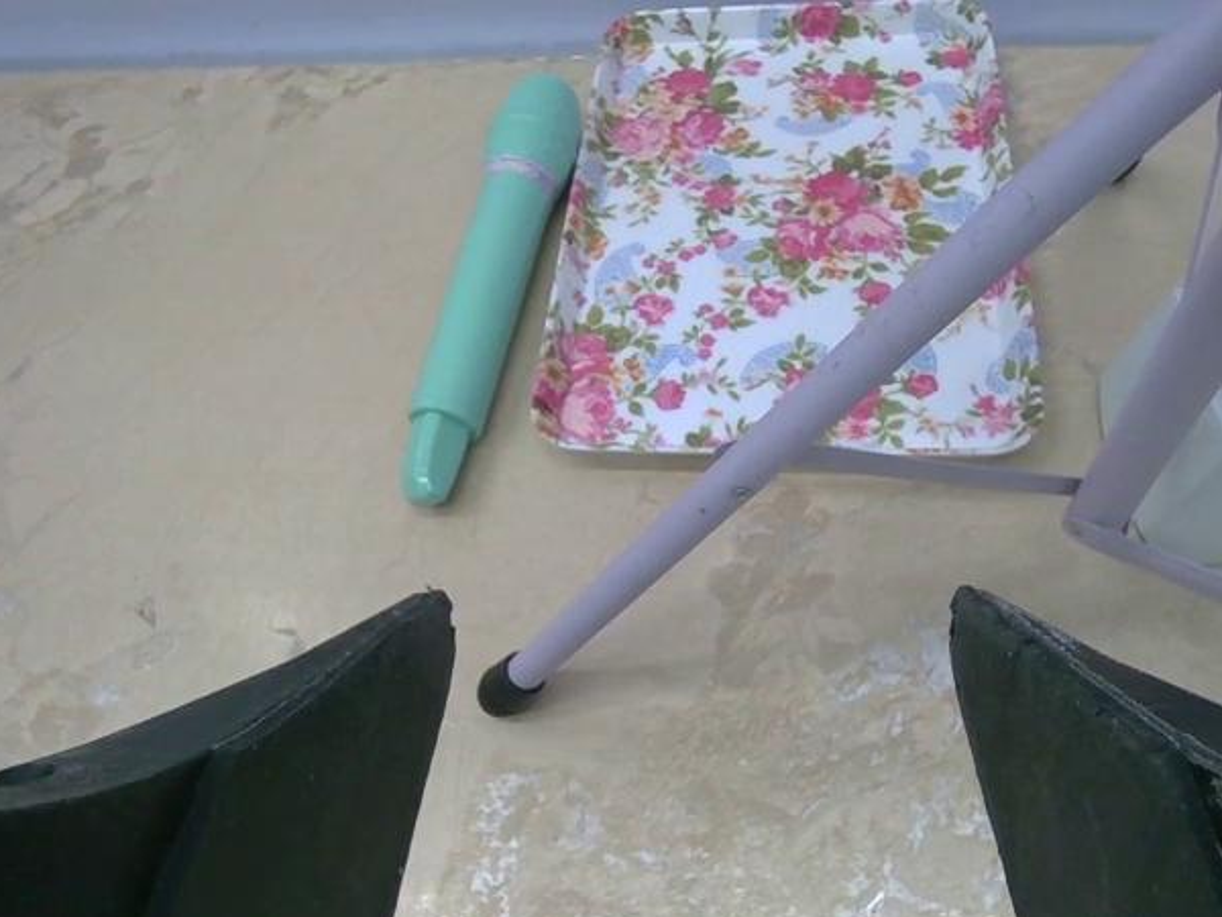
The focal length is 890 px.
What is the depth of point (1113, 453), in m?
0.27
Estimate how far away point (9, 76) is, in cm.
55.9
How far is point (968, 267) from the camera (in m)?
0.17
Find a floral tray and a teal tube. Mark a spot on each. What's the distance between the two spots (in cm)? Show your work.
Floral tray: at (793, 147), depth ≈ 45.7 cm
Teal tube: at (528, 147), depth ≈ 42.4 cm
Gap across the image ≈ 13.1 cm
Depth gap = 45.7 - 42.4 = 3.3 cm
Straight-line distance = √(gap across the image² + depth gap²) = √(13.1² + 3.3²) = 13.5 cm
